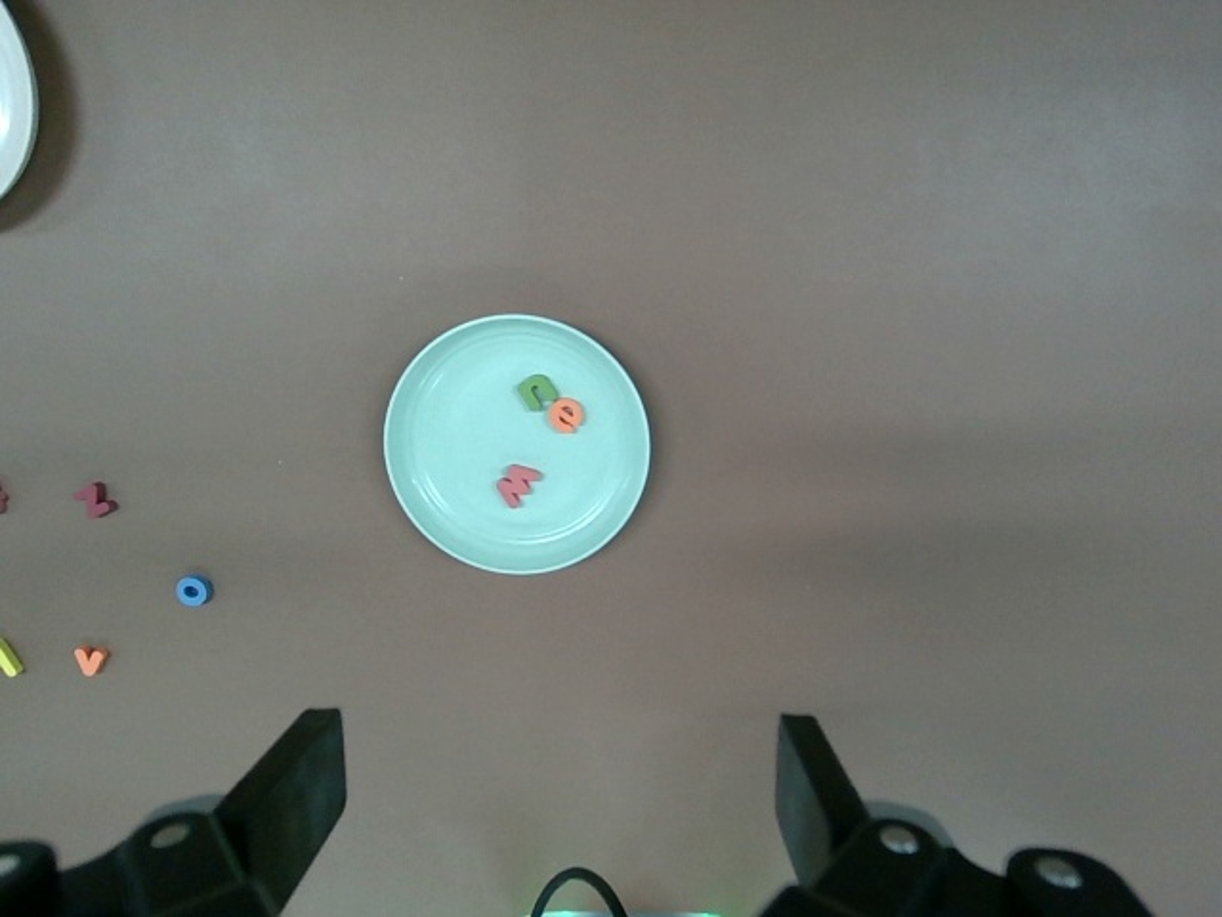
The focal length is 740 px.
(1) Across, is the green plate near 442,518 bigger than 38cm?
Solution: Nope
